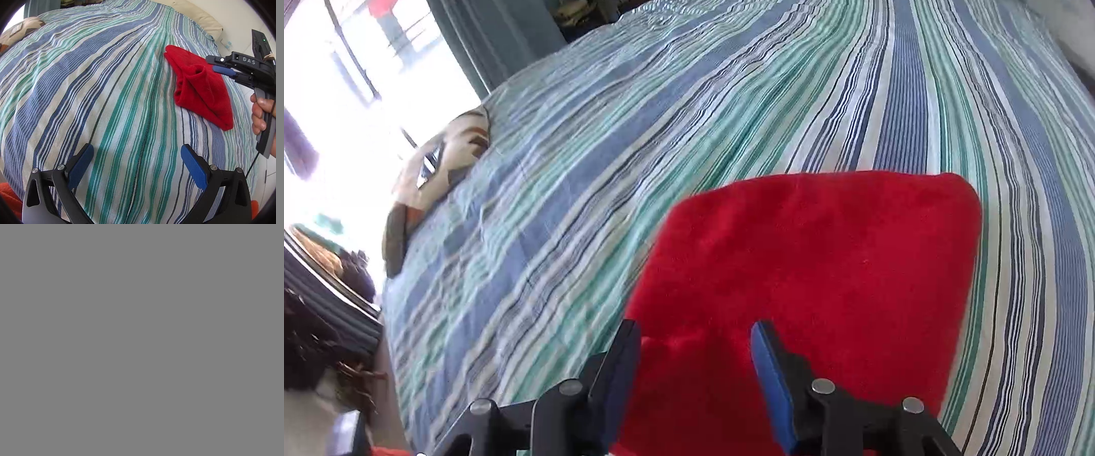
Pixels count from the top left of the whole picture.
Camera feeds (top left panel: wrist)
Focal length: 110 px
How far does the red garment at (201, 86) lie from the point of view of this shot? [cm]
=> 16.6
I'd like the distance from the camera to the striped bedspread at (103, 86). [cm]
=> 14.3
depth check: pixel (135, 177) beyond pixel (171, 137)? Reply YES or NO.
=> NO
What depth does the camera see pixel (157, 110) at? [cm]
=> 15.4
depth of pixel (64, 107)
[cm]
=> 11.0
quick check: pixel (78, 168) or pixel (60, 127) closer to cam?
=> pixel (78, 168)
